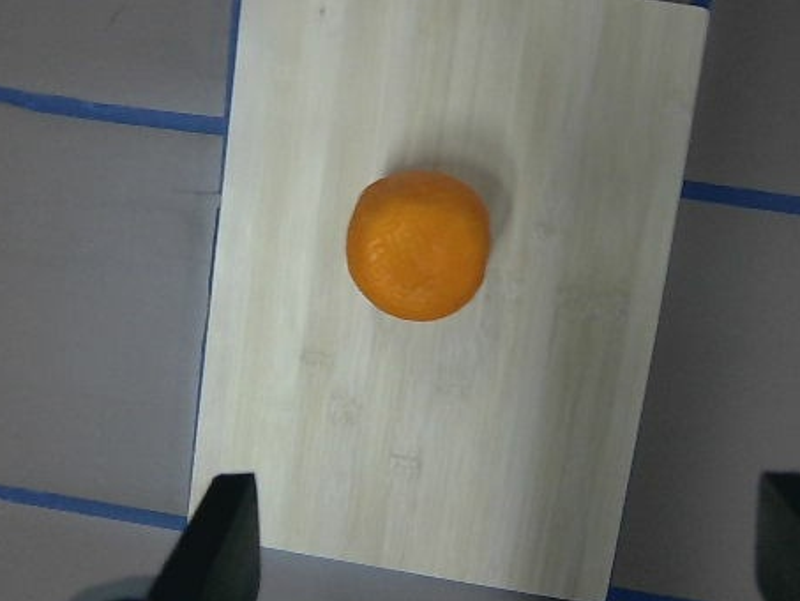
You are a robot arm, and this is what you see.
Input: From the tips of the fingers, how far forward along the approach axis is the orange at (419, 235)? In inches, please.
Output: Approx. 8.4 inches.
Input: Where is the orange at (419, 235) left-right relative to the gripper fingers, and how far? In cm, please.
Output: 2.2 centimeters to the left.
